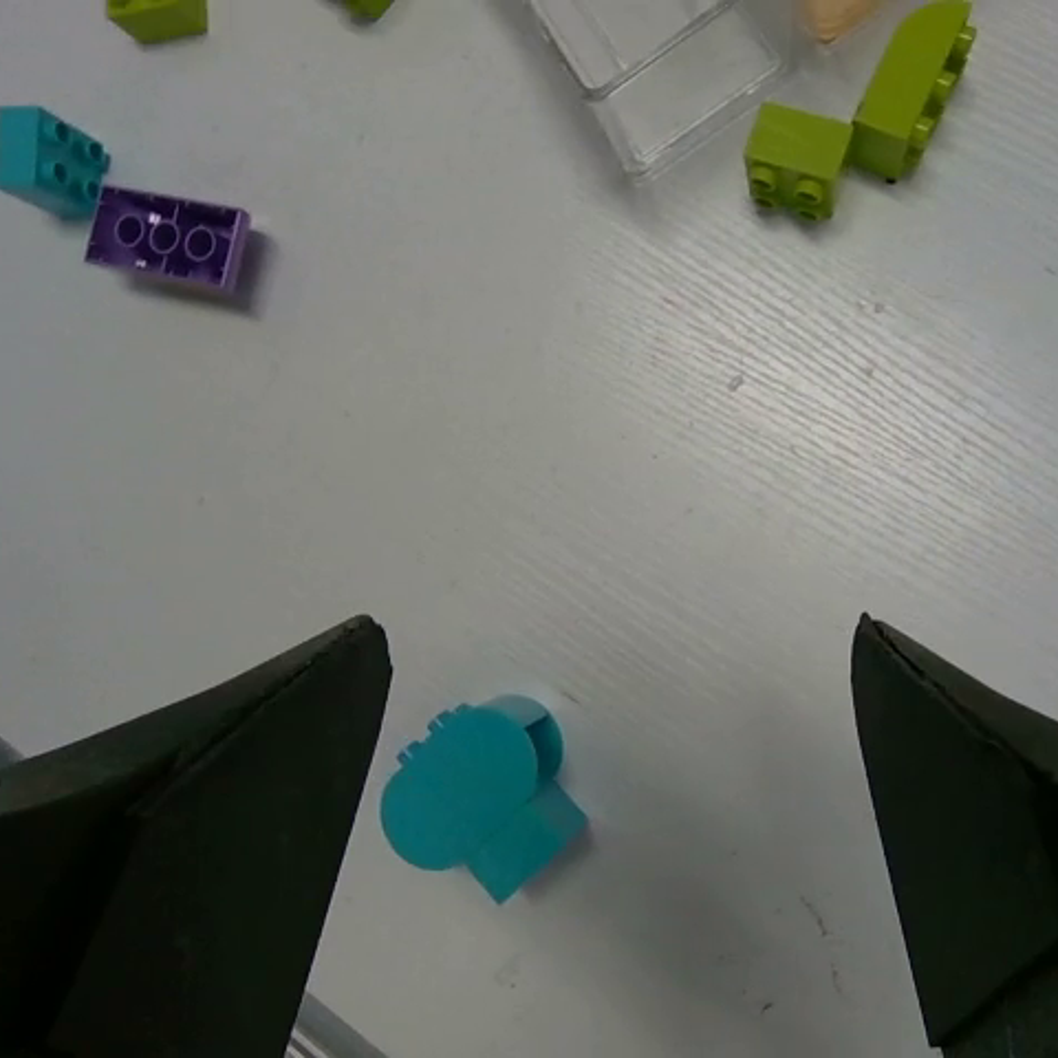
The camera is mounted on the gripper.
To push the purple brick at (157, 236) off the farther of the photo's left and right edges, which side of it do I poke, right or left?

left

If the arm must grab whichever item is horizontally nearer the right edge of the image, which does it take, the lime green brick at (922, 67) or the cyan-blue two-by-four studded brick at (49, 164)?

the lime green brick

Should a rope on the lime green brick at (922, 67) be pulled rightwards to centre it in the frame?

no

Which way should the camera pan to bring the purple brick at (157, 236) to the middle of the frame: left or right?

left

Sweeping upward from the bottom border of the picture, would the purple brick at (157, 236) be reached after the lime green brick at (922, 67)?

no

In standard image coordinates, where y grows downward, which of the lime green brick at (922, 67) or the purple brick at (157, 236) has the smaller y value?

the lime green brick

